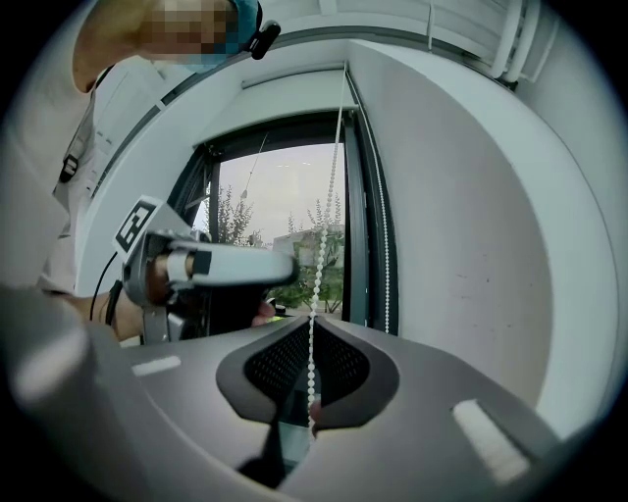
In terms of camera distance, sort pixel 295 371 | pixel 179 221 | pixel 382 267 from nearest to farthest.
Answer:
1. pixel 295 371
2. pixel 179 221
3. pixel 382 267

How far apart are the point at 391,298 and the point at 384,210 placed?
17.3cm

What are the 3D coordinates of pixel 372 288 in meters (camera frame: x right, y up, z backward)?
(0.114, -0.080, -0.282)

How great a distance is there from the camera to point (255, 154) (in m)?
0.589

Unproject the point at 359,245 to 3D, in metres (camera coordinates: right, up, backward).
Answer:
(0.094, 0.007, -0.308)

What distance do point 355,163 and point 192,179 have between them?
2.205 ft

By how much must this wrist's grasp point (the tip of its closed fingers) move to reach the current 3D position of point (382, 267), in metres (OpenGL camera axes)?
(0.127, 0.020, -0.145)

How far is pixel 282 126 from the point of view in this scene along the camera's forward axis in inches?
18.82

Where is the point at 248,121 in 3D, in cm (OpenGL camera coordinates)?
(-24.7, 47.4, -42.0)

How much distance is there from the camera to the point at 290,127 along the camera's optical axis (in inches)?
18.92

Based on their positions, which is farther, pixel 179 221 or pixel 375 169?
pixel 375 169

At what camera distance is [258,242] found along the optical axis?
61.5 centimetres

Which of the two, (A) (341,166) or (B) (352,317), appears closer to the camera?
(B) (352,317)

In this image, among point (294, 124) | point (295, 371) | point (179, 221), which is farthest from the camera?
point (294, 124)

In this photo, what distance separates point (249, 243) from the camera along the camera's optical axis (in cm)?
62.2

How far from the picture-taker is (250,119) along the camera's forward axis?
420 mm

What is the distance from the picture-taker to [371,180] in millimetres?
315

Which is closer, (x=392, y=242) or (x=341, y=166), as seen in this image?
(x=392, y=242)

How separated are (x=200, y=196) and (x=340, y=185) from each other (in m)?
0.632

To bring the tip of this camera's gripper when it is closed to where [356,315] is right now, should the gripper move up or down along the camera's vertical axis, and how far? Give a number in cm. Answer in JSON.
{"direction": "down", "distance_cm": 7.7}

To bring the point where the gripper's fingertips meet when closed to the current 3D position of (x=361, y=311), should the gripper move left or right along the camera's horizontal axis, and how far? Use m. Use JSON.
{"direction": "right", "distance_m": 0.097}

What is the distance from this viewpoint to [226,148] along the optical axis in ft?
1.830

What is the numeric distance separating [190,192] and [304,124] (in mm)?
555

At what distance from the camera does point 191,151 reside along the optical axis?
47.2 centimetres

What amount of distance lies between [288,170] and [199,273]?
0.596 meters

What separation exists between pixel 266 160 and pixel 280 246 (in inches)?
15.39

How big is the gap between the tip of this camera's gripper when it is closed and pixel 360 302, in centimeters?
20.1
